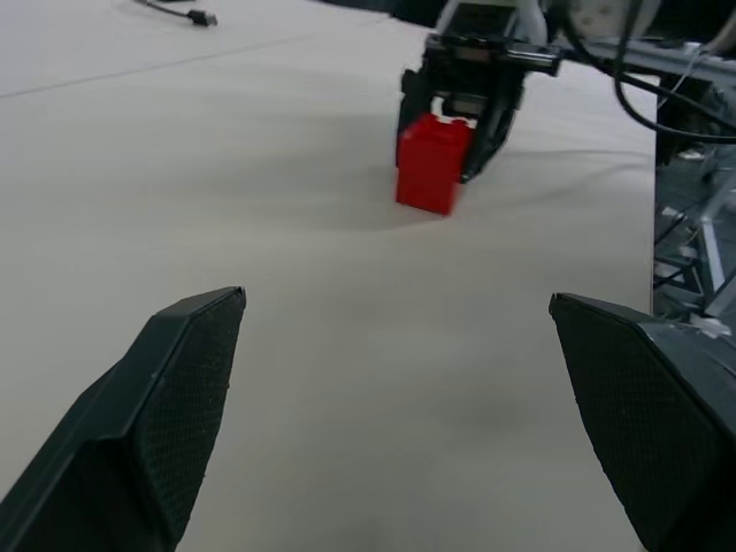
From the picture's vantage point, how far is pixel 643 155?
36.4 centimetres

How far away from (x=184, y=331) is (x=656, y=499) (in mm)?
75

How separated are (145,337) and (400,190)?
191mm

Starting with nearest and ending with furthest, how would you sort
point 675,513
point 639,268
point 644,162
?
point 675,513 → point 639,268 → point 644,162

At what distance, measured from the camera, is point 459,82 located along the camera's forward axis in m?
0.26

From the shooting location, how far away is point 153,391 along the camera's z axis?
0.06 m

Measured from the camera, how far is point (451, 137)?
0.23 metres

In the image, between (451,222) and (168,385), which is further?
(451,222)

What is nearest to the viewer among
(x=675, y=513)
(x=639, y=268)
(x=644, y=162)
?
(x=675, y=513)

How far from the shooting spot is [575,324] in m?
0.09

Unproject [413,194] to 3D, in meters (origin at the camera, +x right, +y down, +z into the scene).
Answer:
(0.024, -0.045, 0.244)

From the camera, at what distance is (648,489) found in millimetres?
67

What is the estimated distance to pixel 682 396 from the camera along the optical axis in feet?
0.20

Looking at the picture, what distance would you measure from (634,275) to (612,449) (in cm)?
17.5

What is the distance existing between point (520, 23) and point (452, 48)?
1.68 inches

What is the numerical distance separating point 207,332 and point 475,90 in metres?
0.23

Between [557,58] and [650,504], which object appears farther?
[557,58]

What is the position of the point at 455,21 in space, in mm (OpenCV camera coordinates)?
(50, -145, 254)

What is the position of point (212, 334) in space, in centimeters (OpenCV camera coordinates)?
(-2.8, 1.0, 8.1)

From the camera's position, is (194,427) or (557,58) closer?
(194,427)

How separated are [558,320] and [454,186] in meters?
0.15

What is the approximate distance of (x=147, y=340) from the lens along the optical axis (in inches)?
2.73

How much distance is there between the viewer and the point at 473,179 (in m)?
0.27
